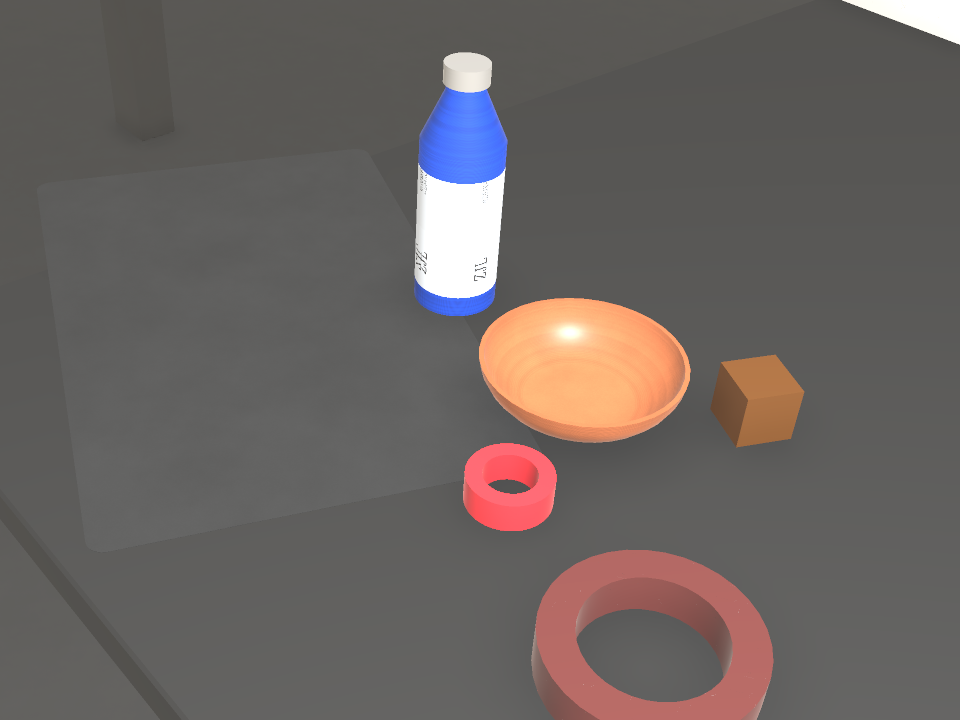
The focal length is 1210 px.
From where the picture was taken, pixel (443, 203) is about 30 inches away.
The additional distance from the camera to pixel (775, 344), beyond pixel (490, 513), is 6 inches.
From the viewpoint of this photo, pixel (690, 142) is 41 inches away.
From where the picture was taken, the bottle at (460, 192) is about 30 inches away.
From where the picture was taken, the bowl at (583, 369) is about 31 inches away.
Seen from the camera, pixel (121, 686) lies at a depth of 56 inches.
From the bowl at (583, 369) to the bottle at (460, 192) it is 5 inches.
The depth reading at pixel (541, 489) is 26 inches.
